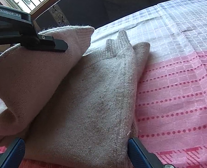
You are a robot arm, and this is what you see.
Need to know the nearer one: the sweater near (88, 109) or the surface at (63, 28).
the sweater near (88, 109)
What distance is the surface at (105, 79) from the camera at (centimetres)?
17.7 centimetres
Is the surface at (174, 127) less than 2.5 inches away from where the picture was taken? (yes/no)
no
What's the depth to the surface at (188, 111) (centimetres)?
12.0 centimetres
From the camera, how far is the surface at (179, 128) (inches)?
4.5 inches
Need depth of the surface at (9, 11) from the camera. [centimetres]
9.5 centimetres
